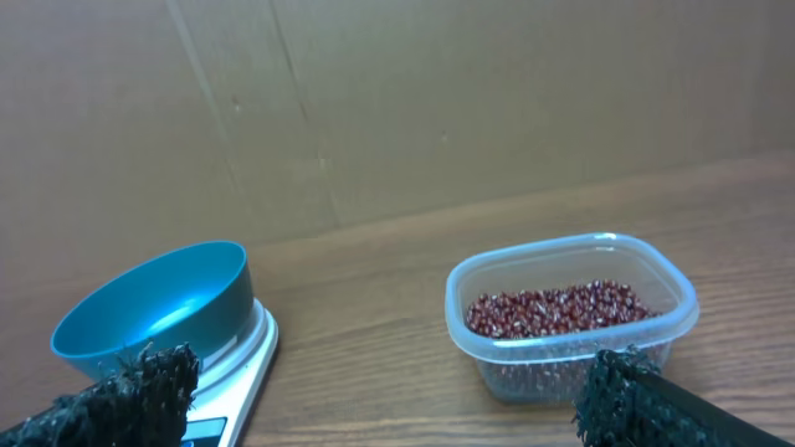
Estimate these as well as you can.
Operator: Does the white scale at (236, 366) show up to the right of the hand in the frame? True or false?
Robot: false
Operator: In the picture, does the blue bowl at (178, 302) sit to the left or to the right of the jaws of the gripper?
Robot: left
